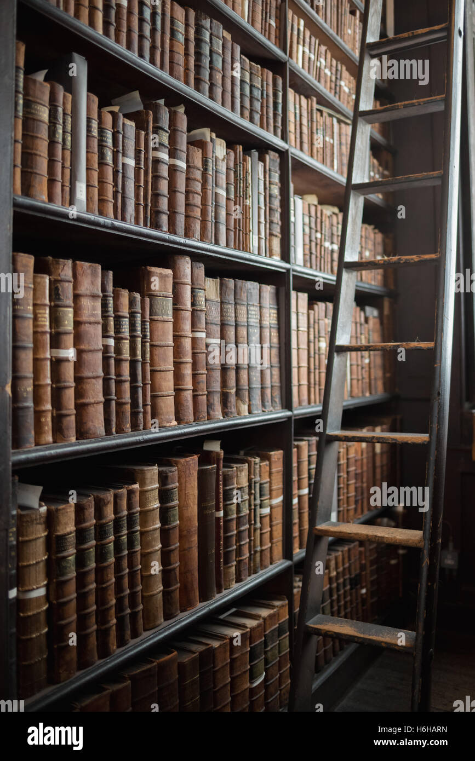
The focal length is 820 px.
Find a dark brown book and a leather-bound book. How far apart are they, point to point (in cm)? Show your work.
Dark brown book: at (61, 346), depth ≈ 175.9 cm
Leather-bound book: at (22, 355), depth ≈ 166.1 cm
Offset in the image plane ≈ 6.2 cm
Depth offset = 175.9 - 166.1 = 9.8 cm
Total distance = √(offset in the image plane² + depth offset²) = √(6.2² + 9.8²) = 11.6 cm
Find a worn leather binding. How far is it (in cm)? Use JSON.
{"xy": [32, 600], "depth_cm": 168.3}
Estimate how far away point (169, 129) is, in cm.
209.4
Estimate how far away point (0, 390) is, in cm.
161.7
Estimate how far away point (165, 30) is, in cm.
206.2
